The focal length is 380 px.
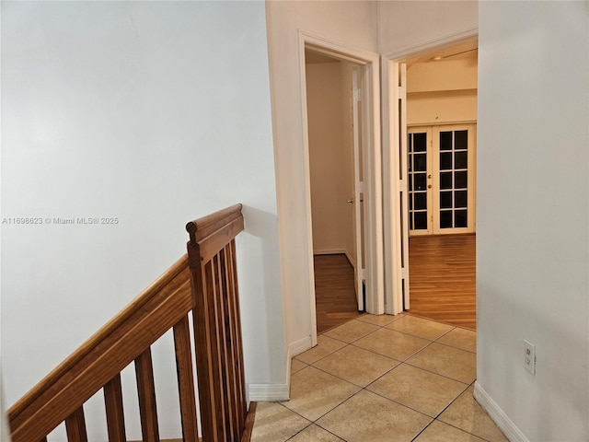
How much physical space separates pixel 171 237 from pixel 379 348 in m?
1.65

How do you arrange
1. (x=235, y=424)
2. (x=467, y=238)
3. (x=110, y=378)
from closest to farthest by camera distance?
(x=110, y=378), (x=235, y=424), (x=467, y=238)

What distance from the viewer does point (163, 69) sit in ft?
6.71

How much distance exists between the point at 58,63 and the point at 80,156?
1.66ft

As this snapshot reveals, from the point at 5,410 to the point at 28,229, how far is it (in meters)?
2.15

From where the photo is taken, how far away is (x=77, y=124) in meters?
2.11

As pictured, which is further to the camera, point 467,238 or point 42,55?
point 467,238

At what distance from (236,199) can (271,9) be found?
119cm

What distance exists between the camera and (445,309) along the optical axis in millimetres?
3434

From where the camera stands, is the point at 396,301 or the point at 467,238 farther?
the point at 467,238

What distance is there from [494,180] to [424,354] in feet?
4.55

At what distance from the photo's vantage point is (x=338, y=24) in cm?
283

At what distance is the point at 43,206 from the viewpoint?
7.12 feet

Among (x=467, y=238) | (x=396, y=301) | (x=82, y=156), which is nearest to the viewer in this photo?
(x=82, y=156)

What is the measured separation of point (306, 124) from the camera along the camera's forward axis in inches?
104

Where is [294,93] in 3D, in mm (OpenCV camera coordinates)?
(3, -860, 2582)

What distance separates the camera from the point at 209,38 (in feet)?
6.60

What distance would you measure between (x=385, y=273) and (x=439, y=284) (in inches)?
45.4

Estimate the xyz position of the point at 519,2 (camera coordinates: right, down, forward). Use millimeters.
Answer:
(903, -878, 1537)

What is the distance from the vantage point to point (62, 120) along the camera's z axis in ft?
6.95

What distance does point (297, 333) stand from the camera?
8.96 feet

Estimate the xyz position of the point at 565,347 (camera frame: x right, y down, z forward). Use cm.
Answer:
(96, 45, 136)

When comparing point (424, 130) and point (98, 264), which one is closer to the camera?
point (98, 264)
